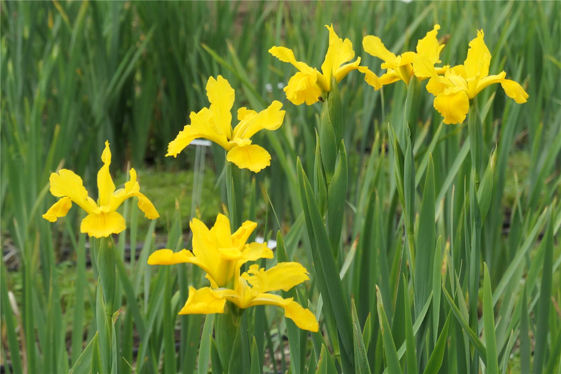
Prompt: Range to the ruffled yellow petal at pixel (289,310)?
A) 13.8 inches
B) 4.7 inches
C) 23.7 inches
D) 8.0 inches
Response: C) 23.7 inches

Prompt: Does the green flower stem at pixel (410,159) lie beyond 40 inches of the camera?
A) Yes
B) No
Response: B) No

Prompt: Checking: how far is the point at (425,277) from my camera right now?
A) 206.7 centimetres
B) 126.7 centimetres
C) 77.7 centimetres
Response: C) 77.7 centimetres

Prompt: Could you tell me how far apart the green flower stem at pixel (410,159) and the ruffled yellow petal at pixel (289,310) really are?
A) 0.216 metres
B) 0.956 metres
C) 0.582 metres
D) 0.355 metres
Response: A) 0.216 metres

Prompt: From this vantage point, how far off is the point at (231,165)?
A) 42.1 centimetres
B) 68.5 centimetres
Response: B) 68.5 centimetres

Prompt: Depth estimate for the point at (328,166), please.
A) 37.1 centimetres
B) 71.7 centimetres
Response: B) 71.7 centimetres

